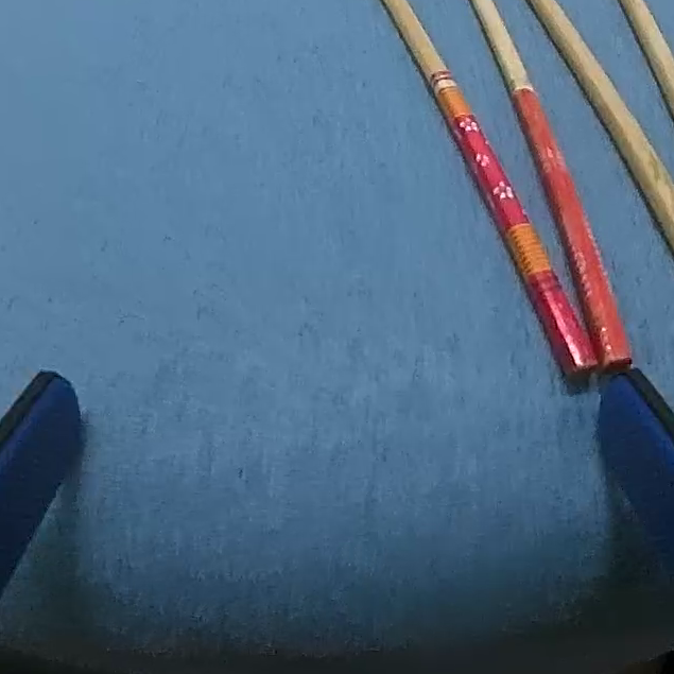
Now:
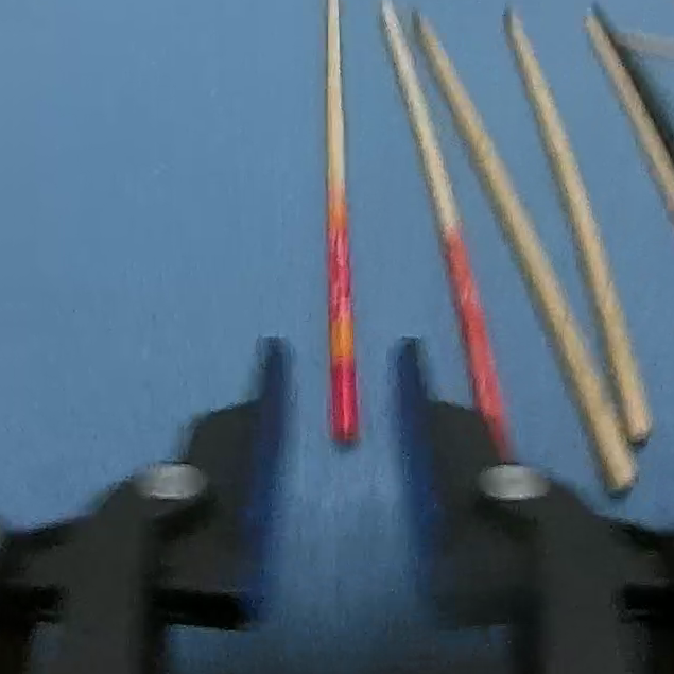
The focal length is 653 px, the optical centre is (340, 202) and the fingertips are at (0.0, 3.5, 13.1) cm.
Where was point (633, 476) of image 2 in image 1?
out of view
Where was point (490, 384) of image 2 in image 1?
[585, 250]
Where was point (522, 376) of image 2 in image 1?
[619, 239]
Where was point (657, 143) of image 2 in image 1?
out of view
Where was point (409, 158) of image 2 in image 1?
[466, 19]
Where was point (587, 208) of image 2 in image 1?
[671, 58]
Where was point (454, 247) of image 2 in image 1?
[528, 106]
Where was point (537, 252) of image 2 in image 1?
[621, 105]
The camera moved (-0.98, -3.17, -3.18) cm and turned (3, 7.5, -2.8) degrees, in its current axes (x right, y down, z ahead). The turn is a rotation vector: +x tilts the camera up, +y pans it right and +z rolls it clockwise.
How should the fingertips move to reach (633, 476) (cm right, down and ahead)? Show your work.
In image 1: out of view, so can't triangulate
Depth ≈ 14.6 cm
Right of the camera ≈ 7.6 cm
Down from the camera ≈ 7.1 cm
From the fingertips = (right, down, depth) - fingertips = (7.6, 7.1, 14.6) - (0.0, 3.5, 13.1) = (7.6, 3.6, 1.5) cm
Between the fingers? no
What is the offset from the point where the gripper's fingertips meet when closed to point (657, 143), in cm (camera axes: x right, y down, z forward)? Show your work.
In image 1: out of view, so can't triangulate
Depth ≈ 25.1 cm
Right of the camera ≈ 13.3 cm
Down from the camera ≈ -2.5 cm
From the fingertips = (right, down, depth) - fingertips = (13.3, -2.5, 25.1) - (0.0, 3.5, 13.1) = (13.3, -6.0, 12.0) cm
Between the fingers? no
